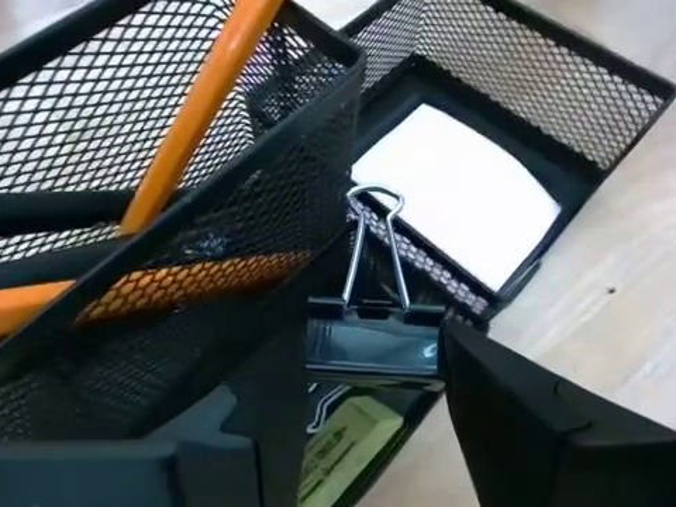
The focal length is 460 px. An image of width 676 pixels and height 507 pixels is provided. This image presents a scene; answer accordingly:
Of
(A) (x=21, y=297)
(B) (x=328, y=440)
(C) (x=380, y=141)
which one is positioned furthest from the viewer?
(C) (x=380, y=141)

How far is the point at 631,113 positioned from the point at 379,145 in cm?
9.5

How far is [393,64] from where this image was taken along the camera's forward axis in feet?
0.70

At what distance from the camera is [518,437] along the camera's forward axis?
69 millimetres

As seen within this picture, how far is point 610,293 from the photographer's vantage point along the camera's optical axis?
0.17 metres

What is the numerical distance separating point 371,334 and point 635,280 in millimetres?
129

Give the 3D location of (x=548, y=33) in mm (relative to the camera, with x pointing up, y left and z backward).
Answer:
(83, -79, -172)

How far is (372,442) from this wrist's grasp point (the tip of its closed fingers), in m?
0.04

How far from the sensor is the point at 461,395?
91 millimetres

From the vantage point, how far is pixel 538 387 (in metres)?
0.07

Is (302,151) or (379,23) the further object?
(379,23)

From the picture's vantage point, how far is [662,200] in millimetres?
194

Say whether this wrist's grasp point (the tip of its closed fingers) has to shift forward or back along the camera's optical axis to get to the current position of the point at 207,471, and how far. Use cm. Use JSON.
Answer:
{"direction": "back", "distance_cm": 6.6}

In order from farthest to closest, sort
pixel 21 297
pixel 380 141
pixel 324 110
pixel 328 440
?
pixel 380 141 > pixel 328 440 > pixel 324 110 > pixel 21 297

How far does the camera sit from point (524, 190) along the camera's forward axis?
0.613 ft

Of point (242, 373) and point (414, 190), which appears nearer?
point (242, 373)

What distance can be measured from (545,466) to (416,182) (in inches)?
5.66

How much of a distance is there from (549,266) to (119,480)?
6.96 inches

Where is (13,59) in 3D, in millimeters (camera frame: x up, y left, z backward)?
(37, 61, -84)

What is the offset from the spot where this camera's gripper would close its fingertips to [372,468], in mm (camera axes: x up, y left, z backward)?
(-43, -3, -24)

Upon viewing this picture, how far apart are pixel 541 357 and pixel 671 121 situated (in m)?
0.14

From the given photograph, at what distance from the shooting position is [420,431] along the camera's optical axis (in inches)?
6.05

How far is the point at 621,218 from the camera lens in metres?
0.19

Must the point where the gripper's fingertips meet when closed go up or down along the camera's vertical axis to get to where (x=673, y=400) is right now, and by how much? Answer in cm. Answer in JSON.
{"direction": "down", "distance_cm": 3.1}

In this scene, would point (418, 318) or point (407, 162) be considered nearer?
point (418, 318)

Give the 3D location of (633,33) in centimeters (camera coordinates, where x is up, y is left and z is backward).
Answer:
(11.3, -15.2, -23.7)

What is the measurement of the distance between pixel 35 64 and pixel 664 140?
23.9 cm
